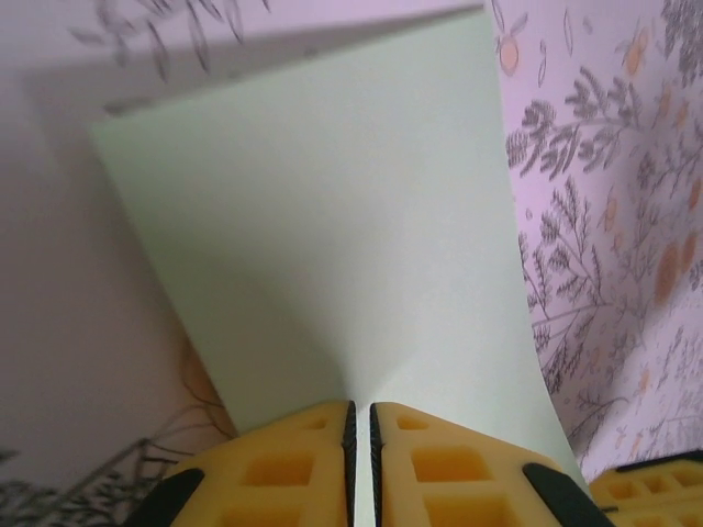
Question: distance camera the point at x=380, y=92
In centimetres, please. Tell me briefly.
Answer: Close to 8.4 cm.

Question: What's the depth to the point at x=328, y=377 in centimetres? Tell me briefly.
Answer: About 8.8 cm from the camera.

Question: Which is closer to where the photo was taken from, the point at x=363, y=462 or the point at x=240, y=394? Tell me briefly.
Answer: Going with the point at x=240, y=394.

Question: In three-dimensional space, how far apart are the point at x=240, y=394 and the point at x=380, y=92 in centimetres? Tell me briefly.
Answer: About 6.4 cm.

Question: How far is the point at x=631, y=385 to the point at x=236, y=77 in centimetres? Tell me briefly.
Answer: Close to 27.2 cm.

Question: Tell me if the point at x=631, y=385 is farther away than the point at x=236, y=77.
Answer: yes

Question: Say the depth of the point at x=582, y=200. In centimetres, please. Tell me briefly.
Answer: 16.3 cm or so.

